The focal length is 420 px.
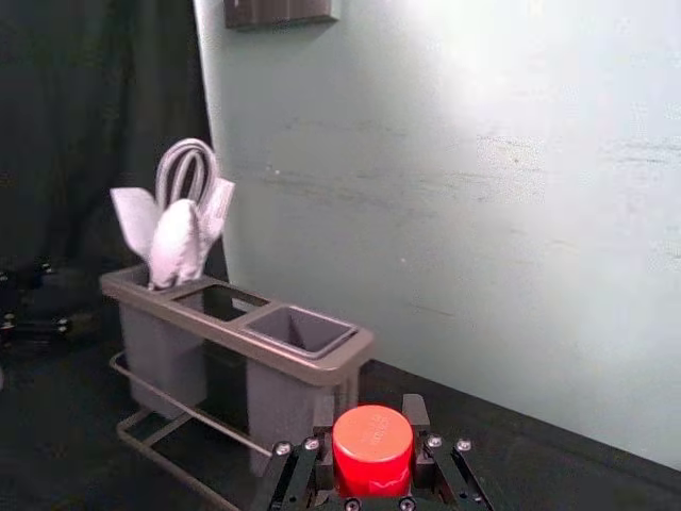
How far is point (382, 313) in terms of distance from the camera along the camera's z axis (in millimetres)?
896

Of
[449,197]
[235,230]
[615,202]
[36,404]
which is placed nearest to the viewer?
[36,404]

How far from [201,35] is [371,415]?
1045 mm

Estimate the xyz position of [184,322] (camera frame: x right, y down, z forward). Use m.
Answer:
(-0.110, 0.046, 0.296)

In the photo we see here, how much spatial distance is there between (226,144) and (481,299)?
0.684 m

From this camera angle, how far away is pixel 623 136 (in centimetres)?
59.7

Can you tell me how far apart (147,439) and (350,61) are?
2.293ft

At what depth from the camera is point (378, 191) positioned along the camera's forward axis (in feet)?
2.708

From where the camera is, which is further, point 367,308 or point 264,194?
point 264,194

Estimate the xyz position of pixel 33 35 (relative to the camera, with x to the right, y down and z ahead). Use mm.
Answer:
(-534, -386, 726)

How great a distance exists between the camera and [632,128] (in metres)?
0.588

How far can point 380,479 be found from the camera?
0.128 m

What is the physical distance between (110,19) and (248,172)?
0.397 m

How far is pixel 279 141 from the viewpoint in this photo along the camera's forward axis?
0.924m

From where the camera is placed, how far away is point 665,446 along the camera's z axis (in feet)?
2.208

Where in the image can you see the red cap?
[372,452]

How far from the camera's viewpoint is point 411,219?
805mm
